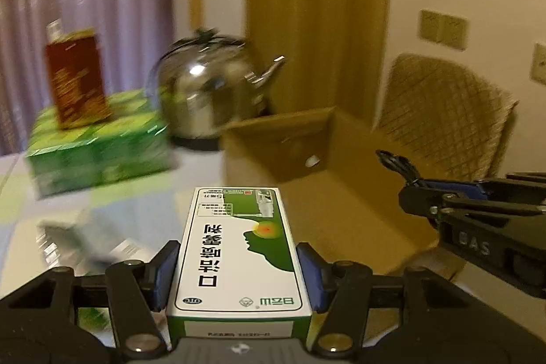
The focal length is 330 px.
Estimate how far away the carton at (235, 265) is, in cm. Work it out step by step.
Real size ≈ 5.1 cm
Edge pixels: (176, 265), (301, 265)
Size in the image = 301 - 176 = 125 px
Distance from the camera = focal length × real size / size in the image = 330 × 5.1 / 125 = 13.5 cm
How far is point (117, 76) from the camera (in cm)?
142.6
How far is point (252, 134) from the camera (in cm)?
50.8
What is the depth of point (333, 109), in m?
0.55
